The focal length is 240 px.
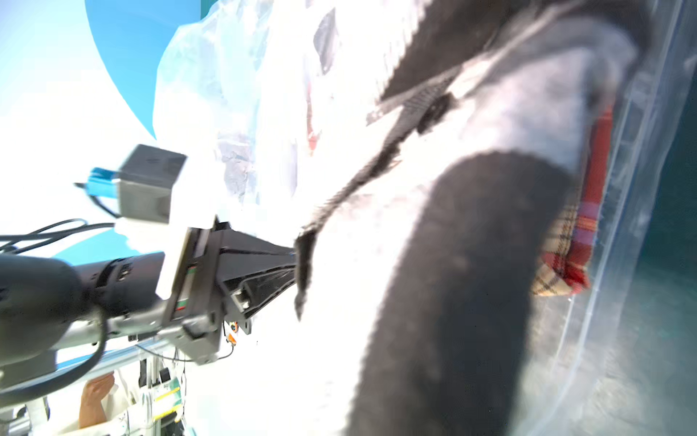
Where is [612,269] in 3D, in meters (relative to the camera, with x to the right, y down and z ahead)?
(0.147, 0.031, 0.135)

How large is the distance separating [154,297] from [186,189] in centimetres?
8.8

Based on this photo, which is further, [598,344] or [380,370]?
[598,344]

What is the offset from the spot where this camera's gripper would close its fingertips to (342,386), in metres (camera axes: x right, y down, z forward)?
(-0.002, -0.010, -0.036)

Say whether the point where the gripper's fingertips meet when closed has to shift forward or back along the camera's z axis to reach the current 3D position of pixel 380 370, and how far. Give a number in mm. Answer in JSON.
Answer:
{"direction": "back", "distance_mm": 38}

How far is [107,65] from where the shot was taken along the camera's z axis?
0.571m

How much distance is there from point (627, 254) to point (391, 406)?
6.38 inches

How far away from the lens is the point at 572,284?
5.23 inches

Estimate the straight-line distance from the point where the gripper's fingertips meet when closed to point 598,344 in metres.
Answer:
0.151

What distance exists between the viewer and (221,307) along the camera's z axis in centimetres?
18.5

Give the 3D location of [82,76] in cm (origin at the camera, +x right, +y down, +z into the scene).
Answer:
(-59.6, -27.7, 54.7)

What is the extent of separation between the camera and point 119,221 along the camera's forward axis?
0.451 ft

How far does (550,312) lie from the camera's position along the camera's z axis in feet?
0.504

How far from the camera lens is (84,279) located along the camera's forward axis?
16.7 centimetres

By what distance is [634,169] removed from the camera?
0.130 meters

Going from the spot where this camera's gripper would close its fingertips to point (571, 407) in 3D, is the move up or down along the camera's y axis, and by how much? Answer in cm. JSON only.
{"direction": "down", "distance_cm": 6.2}

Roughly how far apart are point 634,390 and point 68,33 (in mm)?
959

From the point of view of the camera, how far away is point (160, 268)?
0.175 meters

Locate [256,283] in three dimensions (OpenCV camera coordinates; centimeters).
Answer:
(-7.8, 5.9, 20.9)

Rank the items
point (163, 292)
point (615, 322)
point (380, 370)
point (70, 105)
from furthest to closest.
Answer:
point (70, 105) > point (163, 292) > point (615, 322) > point (380, 370)

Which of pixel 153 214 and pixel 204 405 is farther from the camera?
pixel 204 405

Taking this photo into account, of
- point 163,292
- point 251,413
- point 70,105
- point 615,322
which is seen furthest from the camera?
point 70,105

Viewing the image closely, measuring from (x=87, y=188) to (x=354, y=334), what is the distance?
158 millimetres

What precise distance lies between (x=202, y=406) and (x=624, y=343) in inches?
32.09

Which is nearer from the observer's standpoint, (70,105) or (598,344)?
(598,344)

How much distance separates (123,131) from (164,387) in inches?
29.23

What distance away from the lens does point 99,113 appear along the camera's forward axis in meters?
0.575
